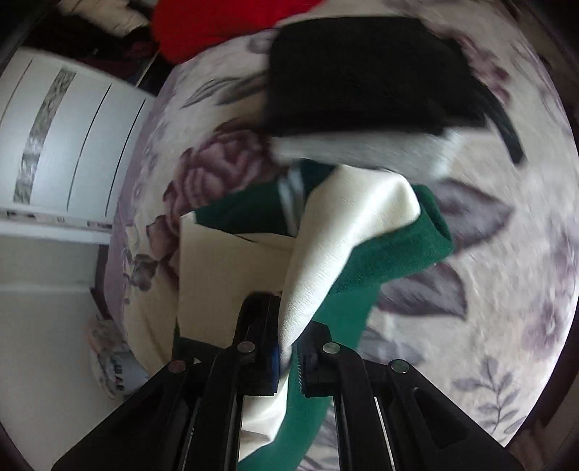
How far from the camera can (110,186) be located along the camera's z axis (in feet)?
2.82

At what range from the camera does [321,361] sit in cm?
7.4

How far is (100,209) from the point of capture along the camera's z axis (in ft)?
2.75

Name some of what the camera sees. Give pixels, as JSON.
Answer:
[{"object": "floral bed", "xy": [507, 290]}]
